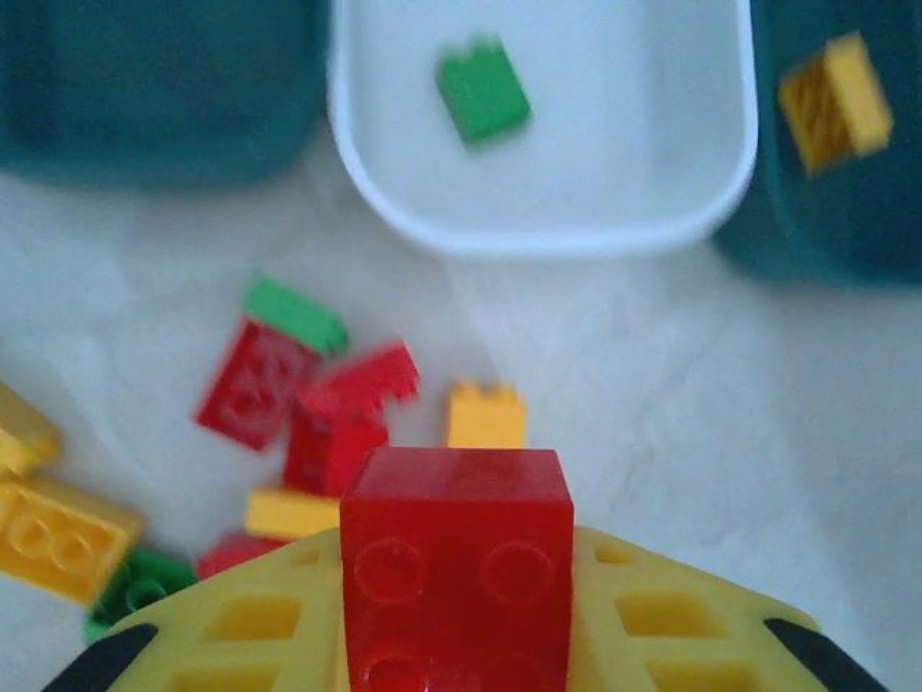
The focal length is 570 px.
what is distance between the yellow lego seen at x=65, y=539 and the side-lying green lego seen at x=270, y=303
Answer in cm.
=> That's roughly 12.1cm.
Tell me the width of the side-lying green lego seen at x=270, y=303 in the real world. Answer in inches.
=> That'd be about 0.6in.
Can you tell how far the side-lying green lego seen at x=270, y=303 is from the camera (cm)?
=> Maybe 22.4cm.
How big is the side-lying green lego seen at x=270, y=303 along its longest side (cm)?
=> close to 4.5cm
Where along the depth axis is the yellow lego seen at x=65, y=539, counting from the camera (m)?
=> Depth: 0.217m.
